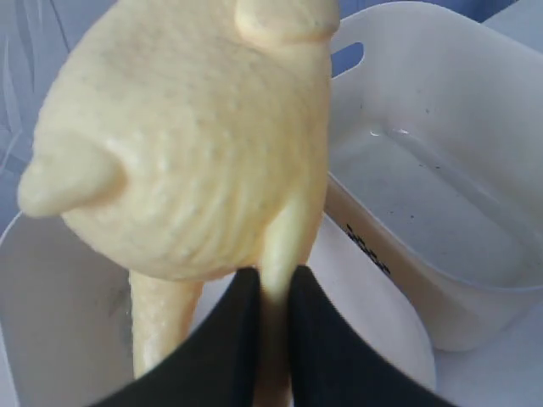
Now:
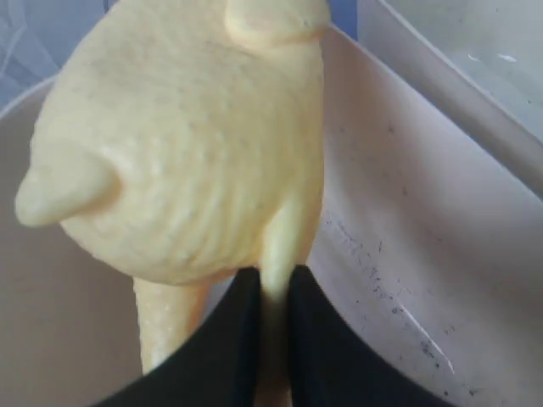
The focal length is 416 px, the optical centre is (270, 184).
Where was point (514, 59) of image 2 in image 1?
[409, 133]
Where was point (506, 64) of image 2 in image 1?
[403, 138]
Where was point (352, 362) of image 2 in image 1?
on the gripper
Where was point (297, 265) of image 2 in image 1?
on the gripper
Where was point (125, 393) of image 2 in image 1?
on the gripper
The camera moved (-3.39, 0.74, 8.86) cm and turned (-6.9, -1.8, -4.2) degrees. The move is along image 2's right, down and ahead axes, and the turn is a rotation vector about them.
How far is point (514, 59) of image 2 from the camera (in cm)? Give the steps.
Same point in image 1: (409, 133)
Lens distortion: small
Without the rotation = (409, 133) rotated by (6.9, 1.8, 4.2) degrees = (432, 92)
Parallax in x = 432 - 514 = -82 px
Pixels from centre = 432 - 270 = 162 px
Depth = (focal length * move right - pixels from centre * move ahead) / parallax = (416 * (-3.39) - 162 * 8.86) / (-82) = (-1410.24 - 1435.32) / (-82) = -2845.56 / (-82) = 34.7 cm
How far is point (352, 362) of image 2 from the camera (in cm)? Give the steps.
Same point in image 1: it moves with the camera, so can't triangulate
Depth by eye: about 7.1 cm
